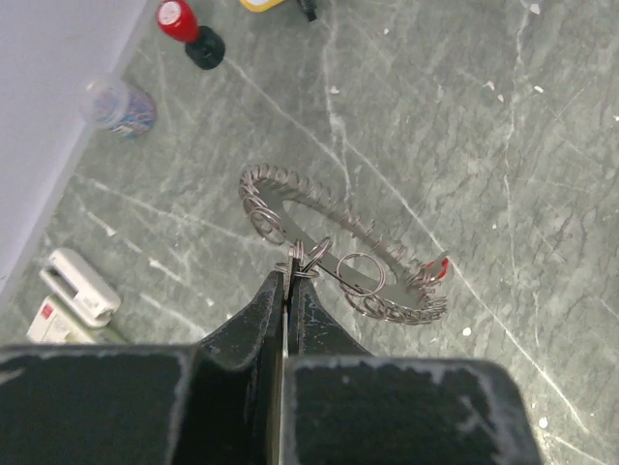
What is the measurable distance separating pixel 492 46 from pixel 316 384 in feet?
1.332

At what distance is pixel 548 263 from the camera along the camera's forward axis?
32.6 cm

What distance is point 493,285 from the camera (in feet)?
1.105

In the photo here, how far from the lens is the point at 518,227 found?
1.097ft

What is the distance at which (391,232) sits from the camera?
1.194 ft

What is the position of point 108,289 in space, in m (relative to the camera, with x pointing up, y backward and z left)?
(-0.063, -0.435, 0.231)

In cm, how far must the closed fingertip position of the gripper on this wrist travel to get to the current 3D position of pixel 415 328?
23.6

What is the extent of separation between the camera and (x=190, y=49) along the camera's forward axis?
40.4cm

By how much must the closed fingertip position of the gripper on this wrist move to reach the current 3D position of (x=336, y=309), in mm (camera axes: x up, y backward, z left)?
(-54, -224, -26)

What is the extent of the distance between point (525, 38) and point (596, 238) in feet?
0.624

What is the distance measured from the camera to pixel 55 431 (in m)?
0.031

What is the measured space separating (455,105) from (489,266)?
6.06 inches

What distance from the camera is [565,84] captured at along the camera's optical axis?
13.05 inches

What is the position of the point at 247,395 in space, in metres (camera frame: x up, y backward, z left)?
(-0.022, -0.051, 0.008)

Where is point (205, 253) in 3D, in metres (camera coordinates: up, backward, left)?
(-0.020, -0.415, 0.113)

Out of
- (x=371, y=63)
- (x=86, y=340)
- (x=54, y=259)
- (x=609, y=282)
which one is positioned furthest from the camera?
(x=54, y=259)

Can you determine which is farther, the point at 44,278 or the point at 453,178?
the point at 44,278

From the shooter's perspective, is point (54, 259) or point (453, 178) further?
point (54, 259)

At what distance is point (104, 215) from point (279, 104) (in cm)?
24.9

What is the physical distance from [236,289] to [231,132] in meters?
0.171

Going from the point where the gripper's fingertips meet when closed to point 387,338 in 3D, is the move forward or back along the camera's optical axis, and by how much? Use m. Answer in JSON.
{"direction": "forward", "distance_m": 0.209}

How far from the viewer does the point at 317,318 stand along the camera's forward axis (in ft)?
0.316

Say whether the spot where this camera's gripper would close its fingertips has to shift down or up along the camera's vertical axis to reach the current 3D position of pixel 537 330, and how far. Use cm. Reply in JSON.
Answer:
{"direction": "down", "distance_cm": 6.4}

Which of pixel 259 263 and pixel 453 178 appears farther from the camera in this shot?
pixel 259 263

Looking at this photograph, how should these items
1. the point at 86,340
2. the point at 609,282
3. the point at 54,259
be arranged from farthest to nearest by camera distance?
the point at 54,259
the point at 86,340
the point at 609,282

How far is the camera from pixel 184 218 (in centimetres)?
42.5

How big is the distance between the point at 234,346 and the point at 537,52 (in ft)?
1.284
